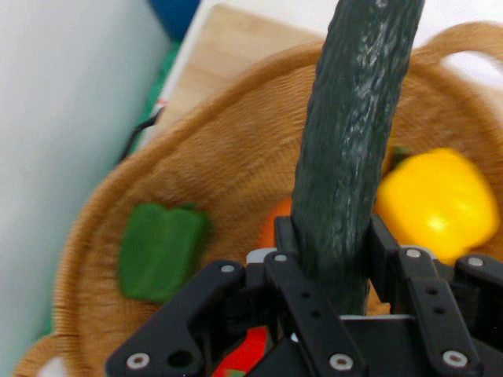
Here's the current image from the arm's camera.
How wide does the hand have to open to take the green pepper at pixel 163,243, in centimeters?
6
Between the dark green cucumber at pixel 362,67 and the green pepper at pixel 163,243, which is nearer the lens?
dark green cucumber
